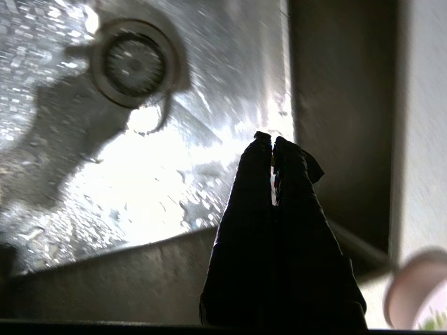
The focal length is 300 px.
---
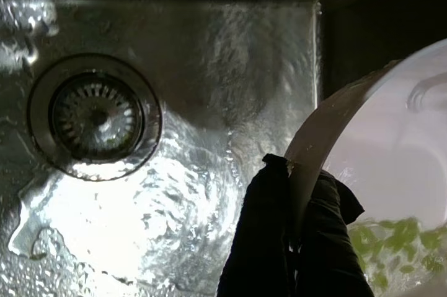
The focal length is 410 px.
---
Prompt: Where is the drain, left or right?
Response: Left

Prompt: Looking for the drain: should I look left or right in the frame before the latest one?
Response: Left

